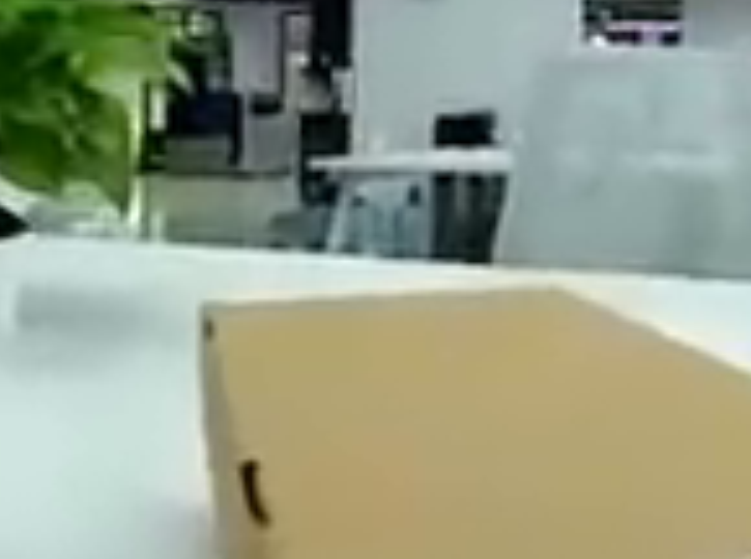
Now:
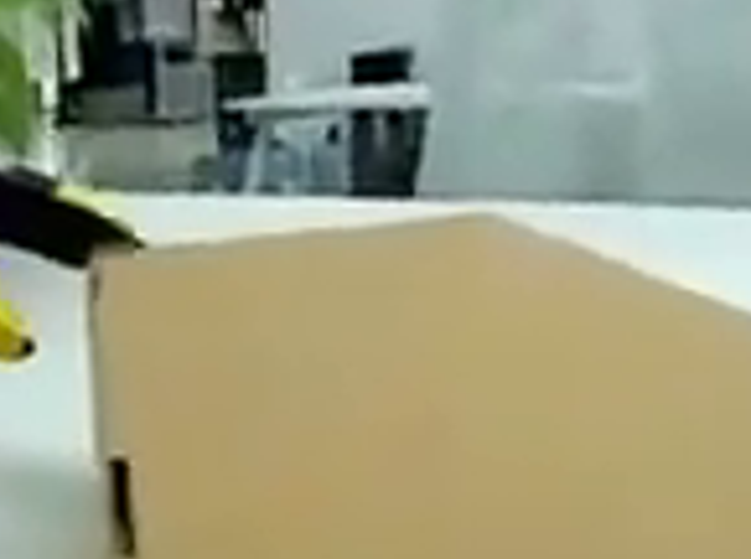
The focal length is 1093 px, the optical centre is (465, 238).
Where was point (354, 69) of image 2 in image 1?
[438, 132]
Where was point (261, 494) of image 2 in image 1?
[356, 488]
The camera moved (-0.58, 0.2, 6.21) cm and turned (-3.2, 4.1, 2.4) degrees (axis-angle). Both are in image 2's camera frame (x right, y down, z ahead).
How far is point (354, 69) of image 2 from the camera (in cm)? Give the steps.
Match in image 1: (438, 132)
Lens distortion: small
Corrected for the turn = (438, 132) rotated by (3.2, -4.1, -2.4) degrees = (353, 72)
Disparity in y = 72 − 69 = 3 px, too small to triangulate
Estimated depth ≈ 489.8 cm
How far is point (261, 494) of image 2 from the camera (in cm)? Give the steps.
Match in image 1: (356, 488)
Lens distortion: too large to triangulate
Estimated depth ≈ 15.9 cm
